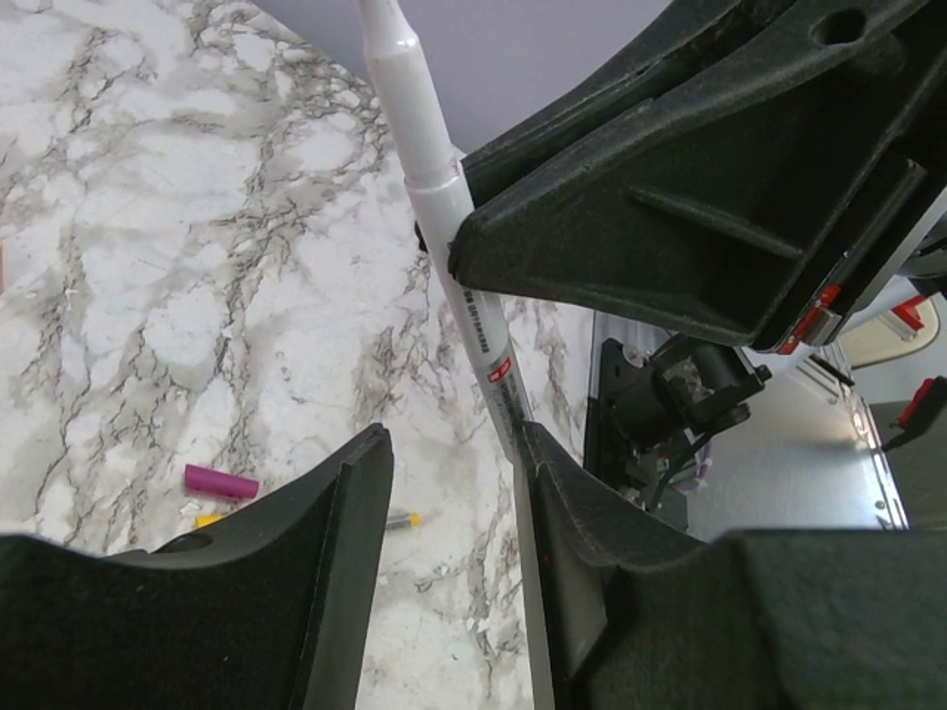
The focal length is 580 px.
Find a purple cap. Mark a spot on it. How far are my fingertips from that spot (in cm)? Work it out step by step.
Where the fingertips would meet: at (450, 435), depth ≈ 14.9 cm
Purple cap: at (201, 479), depth ≈ 32.5 cm
Ahead = object depth - fingertip depth = 32.5 - 14.9 = 17.6 cm
Right of the fingertips ≈ -14.9 cm
Down from the fingertips ≈ 4.8 cm
Straight-line distance = sqrt(ahead^2 + right^2 + down^2) = sqrt(17.6^2 + (-14.9)^2 + 4.8^2) = 23.6 cm
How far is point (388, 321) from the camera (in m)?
0.476
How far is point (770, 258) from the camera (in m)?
0.130
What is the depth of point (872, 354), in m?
1.391
